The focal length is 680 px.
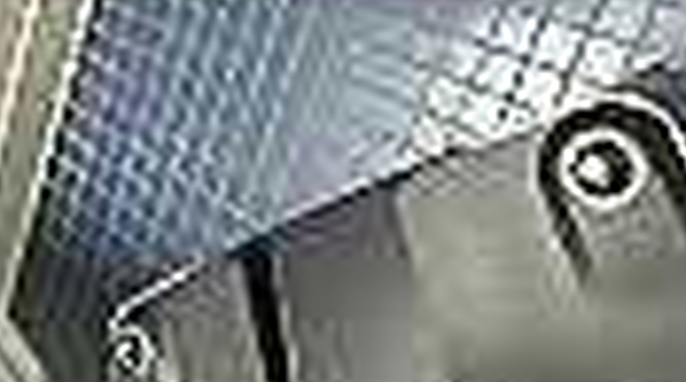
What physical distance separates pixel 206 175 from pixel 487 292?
0.64 metres

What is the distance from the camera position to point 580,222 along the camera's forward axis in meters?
0.51

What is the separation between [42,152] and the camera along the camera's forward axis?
4.203 ft

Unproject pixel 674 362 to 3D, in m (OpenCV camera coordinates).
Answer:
(0.221, 0.114, 0.482)

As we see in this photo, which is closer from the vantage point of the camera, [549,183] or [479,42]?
[549,183]

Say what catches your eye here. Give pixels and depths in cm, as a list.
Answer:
- floor [487,27]: 81.8 cm

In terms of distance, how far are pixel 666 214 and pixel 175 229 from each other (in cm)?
81.2

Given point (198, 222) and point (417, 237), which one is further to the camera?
point (198, 222)

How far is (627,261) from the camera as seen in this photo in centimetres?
49.2

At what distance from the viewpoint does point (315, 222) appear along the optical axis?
0.69 metres

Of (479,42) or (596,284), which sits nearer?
(596,284)

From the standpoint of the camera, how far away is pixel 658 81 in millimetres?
559

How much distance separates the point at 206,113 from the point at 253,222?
0.638 ft

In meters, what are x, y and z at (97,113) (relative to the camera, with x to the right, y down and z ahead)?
(-0.449, -0.142, 1.212)

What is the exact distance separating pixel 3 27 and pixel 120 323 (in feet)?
2.09

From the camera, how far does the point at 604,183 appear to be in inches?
19.47

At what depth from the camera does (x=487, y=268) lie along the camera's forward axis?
0.55m

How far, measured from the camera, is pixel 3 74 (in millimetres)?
1156
